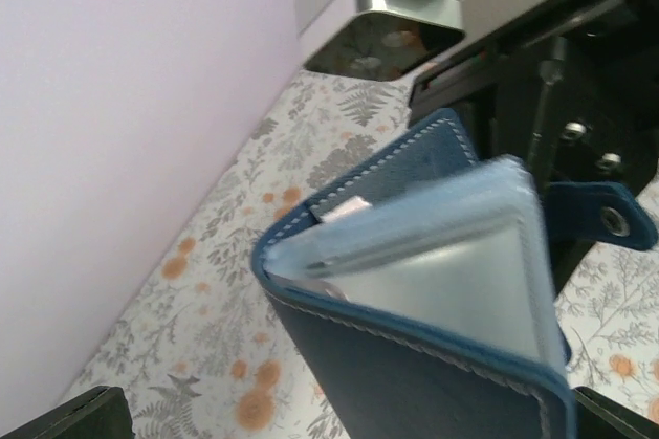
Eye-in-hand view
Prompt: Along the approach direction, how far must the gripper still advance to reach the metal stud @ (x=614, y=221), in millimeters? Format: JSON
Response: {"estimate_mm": 49}

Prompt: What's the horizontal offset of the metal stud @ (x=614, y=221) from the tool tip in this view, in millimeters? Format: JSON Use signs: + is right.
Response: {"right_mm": 77}

